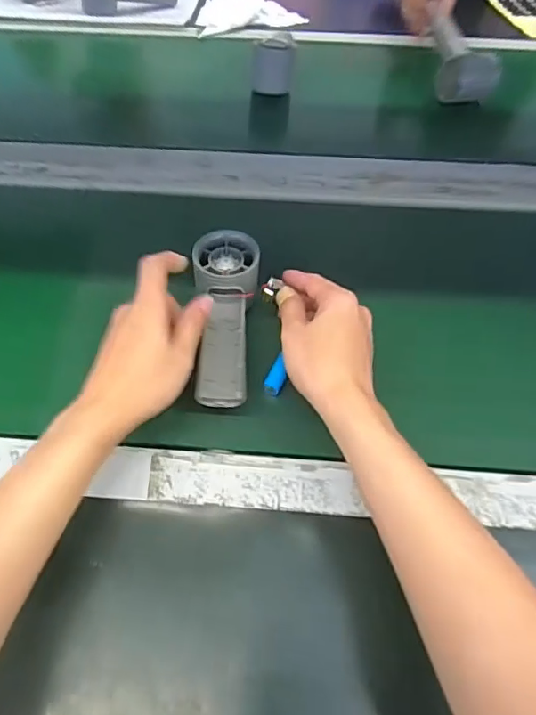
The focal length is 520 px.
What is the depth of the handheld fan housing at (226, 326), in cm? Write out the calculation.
Edge pixels: (225, 229), (225, 409)
Actual size ≈ 14.9 cm
Apparent size = 409 − 229 = 180 px
Distance = focal length × actual size ÷ apparent size = 520 × 14.9 ÷ 180 = 43.0 cm
